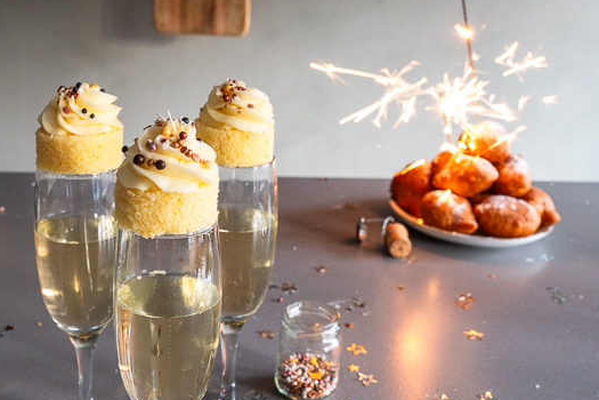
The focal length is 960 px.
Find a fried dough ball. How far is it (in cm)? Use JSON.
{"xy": [507, 216], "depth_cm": 98.2}
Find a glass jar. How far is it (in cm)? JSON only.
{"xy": [308, 351], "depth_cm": 71.4}
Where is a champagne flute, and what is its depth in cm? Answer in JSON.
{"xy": [167, 383], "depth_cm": 54.0}
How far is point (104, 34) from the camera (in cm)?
180.5
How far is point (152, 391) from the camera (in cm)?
54.4
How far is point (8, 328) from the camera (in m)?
0.786
